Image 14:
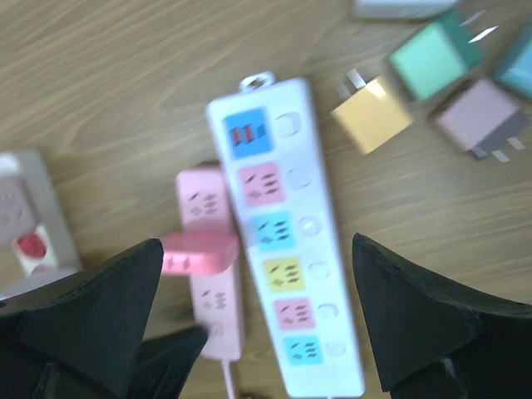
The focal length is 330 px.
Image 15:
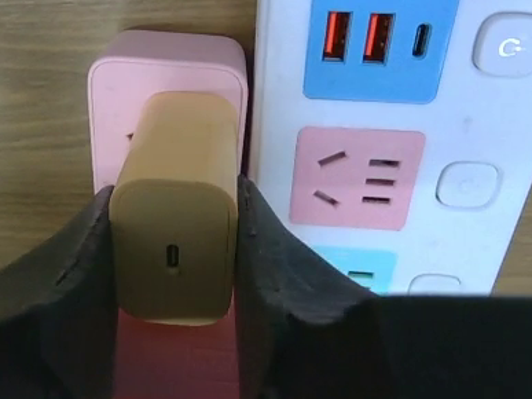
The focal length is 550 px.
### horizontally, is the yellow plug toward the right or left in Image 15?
left

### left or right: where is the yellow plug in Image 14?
right

